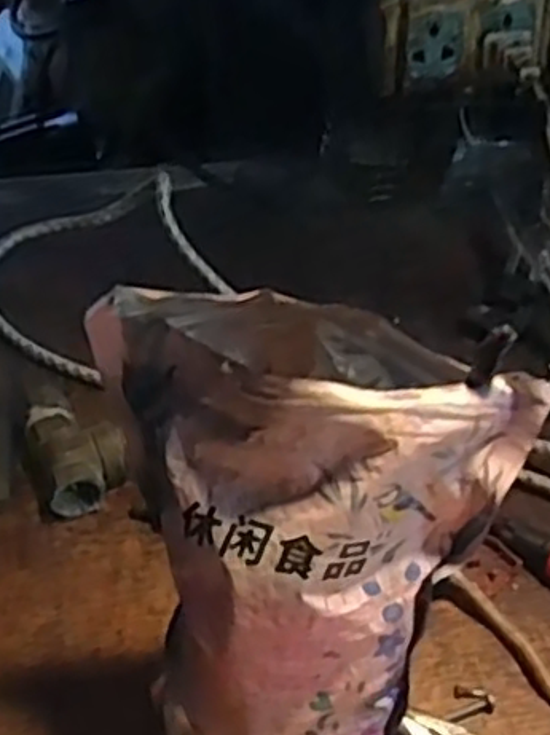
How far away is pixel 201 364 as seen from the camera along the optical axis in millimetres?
269

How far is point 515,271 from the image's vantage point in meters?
0.55

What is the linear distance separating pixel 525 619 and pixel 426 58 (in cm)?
32.5

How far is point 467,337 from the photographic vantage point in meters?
0.56

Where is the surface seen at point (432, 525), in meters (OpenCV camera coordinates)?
(0.047, 0.048, 0.278)

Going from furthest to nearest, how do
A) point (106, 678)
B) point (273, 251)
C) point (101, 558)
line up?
1. point (273, 251)
2. point (101, 558)
3. point (106, 678)

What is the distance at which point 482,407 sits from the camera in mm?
257

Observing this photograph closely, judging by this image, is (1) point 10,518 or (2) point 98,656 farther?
(1) point 10,518

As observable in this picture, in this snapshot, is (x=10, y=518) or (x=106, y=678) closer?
(x=106, y=678)

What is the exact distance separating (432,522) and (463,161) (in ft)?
1.27

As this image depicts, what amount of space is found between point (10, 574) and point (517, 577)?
0.23 m

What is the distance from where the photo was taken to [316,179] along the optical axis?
2.211ft

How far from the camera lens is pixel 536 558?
0.43m

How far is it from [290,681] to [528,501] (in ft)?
0.73

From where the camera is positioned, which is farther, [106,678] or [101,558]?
[101,558]

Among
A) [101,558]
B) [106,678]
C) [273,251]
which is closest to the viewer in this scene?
[106,678]

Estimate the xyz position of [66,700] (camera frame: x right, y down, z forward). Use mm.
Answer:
(-86, 136, 372)

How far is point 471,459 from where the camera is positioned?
0.27 metres

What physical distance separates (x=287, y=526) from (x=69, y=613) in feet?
0.58

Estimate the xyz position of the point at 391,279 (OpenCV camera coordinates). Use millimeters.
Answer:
(73, -52, 606)

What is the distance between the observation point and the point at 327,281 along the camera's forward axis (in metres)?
0.61

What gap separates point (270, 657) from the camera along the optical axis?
278mm

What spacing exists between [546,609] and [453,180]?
30.6 cm
